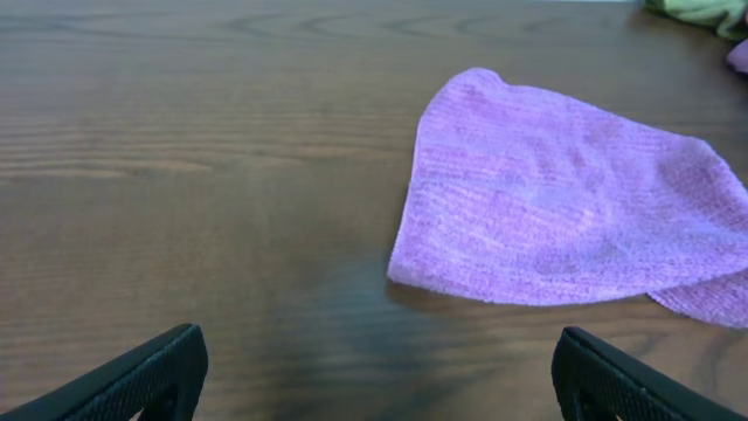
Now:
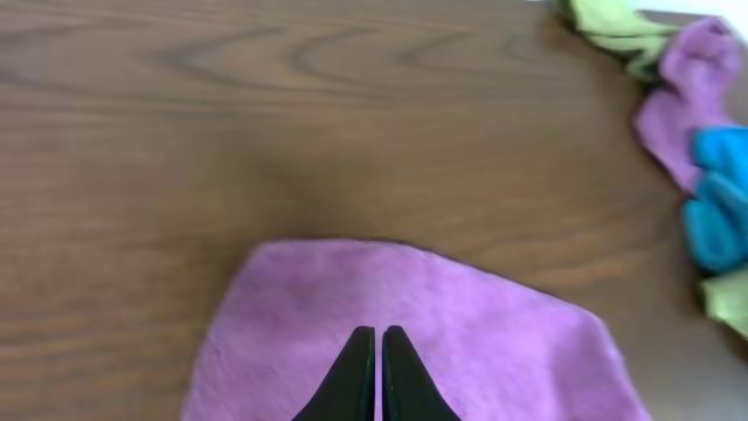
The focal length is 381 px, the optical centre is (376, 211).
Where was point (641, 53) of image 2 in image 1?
[726, 15]
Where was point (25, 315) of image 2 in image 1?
[346, 108]
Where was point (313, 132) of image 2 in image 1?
[473, 55]
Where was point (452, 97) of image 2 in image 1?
[563, 44]
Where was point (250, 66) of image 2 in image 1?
[430, 29]
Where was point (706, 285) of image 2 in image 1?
out of view
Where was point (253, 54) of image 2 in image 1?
[430, 25]
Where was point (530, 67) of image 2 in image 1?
[621, 30]
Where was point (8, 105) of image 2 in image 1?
[320, 42]
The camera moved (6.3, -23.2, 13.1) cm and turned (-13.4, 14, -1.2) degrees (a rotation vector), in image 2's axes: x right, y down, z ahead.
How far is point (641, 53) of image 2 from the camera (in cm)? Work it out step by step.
Same point in image 1: (726, 15)
Lens distortion: small
With the camera's turn undone = (726, 15) rotated by (13.4, -14, 1.2) degrees = (623, -58)
Disparity in y = -58 − 53 = -111 px
Pixels from centre = -58 − 211 = -269 px
Depth = (focal length × move down − pixels from centre × move ahead) ÷ disparity = (381 × (-23.2) − (-269) × 13.1) ÷ (-111) = (-8839.2 − (-3523.9)) ÷ (-111) = -5315.3 ÷ (-111) = 47.9 cm
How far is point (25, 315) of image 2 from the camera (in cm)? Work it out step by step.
Same point in image 1: (346, 108)
Lens distortion: small
With the camera's turn undone = (346, 108) rotated by (13.4, -14, 1.2) degrees = (243, -7)
Disparity in y = -7 − 315 = -322 px
Pixels from centre = -7 − 211 = -218 px
Depth = (focal length × move down − pixels from centre × move ahead) ÷ disparity = (381 × (-23.2) − (-218) × 13.1) ÷ (-322) = (-8839.2 − (-2855.8)) ÷ (-322) = -5983.4 ÷ (-322) = 18.6 cm
